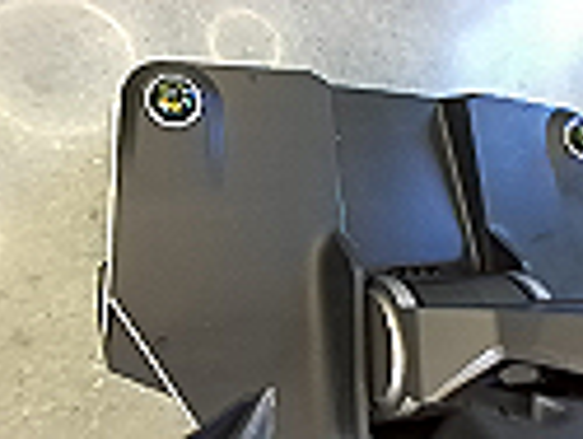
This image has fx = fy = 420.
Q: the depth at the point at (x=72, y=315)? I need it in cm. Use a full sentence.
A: The camera's distance to the point at (x=72, y=315) comes out to 68.7 centimetres.
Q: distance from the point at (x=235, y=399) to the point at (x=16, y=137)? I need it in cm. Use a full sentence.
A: The point at (x=235, y=399) and the point at (x=16, y=137) sit about 55.6 centimetres from each other.
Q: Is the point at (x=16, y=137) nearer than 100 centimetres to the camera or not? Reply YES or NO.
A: YES
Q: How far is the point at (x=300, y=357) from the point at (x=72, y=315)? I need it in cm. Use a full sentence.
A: A string stretched from the point at (x=300, y=357) to the point at (x=72, y=315) would measure 44.4 centimetres.
